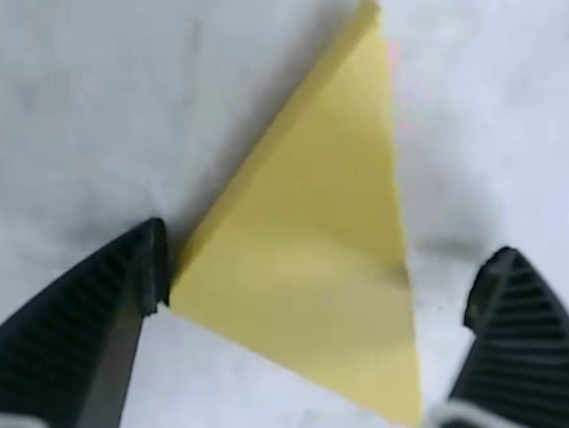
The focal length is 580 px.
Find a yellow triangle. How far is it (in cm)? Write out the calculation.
Location: (332, 166)
Edges: (193, 232), (400, 212)
Size in pixels = sqrt((400 - 193)**2 + (232 - 212)**2) = 208 px
True size ~ 4.0 cm
Depth = focal length * true size / size in pixels = 580 * 4.0 / 208 = 11.2 cm
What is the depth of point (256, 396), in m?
0.136
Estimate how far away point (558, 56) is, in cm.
9.7
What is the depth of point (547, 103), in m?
0.101
